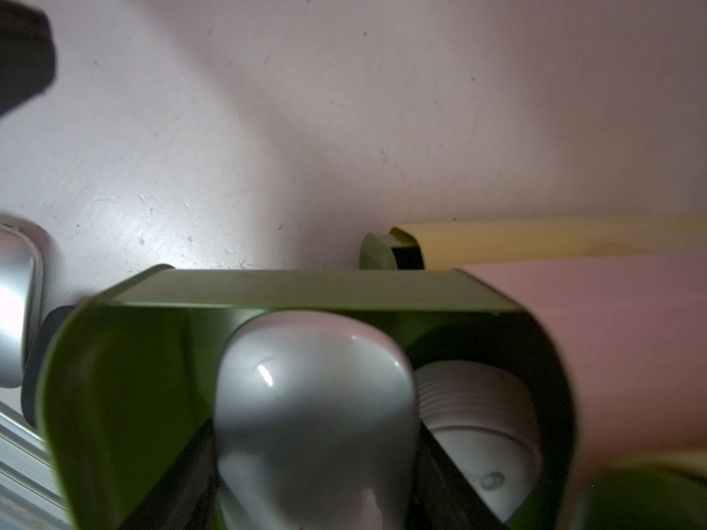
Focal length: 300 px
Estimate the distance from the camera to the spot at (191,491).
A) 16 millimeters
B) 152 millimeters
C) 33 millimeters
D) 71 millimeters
D) 71 millimeters
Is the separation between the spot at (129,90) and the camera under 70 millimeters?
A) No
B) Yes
A) No
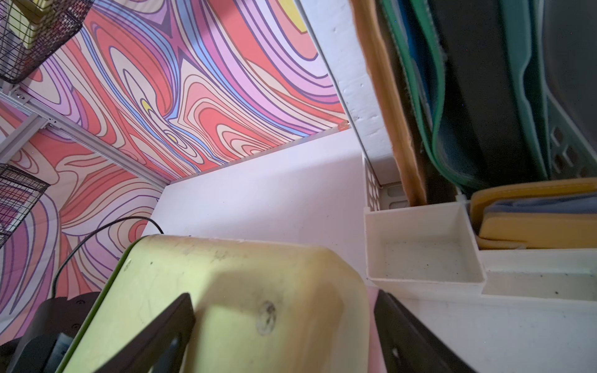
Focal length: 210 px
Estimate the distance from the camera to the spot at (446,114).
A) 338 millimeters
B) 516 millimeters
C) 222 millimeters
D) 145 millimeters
D) 145 millimeters
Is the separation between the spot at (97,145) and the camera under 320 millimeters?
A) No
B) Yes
A) No
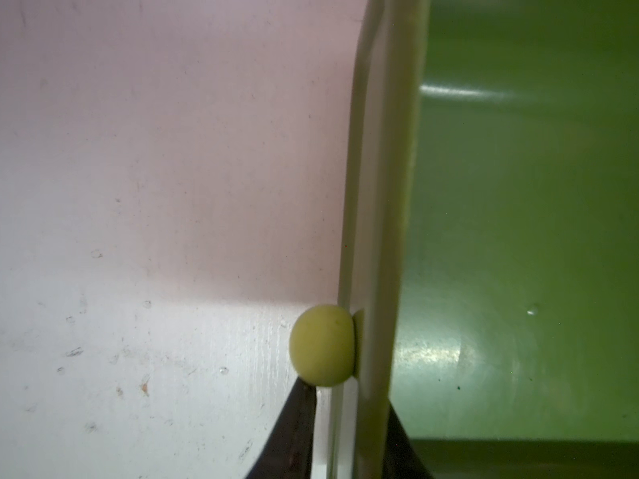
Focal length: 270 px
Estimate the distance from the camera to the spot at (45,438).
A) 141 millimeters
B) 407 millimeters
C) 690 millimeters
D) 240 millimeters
A) 141 millimeters
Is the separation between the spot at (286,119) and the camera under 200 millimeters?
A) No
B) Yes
B) Yes
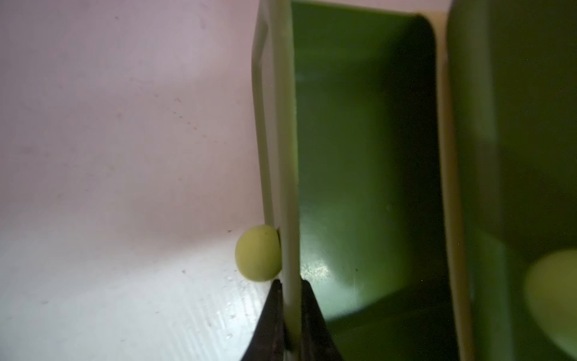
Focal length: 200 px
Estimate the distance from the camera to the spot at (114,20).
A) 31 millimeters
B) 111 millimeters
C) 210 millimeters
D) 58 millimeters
B) 111 millimeters
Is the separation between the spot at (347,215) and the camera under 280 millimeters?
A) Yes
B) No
A) Yes
